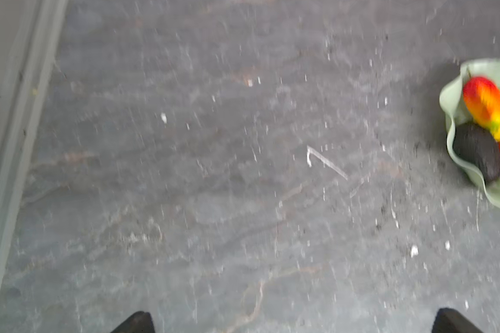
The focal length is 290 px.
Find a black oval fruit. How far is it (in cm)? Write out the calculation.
Location: (474, 143)
Endpoints: (468, 162), (492, 136)
Span in pixels = sqrt((492 - 468)^2 + (162 - 136)^2) = 35 px
True span: about 4.8 cm
Distance = focal length * true span / span in pixels = 290 * 4.8 / 35 = 39.8 cm
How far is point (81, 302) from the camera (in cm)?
31.4
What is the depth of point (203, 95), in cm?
40.9
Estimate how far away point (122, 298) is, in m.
0.321
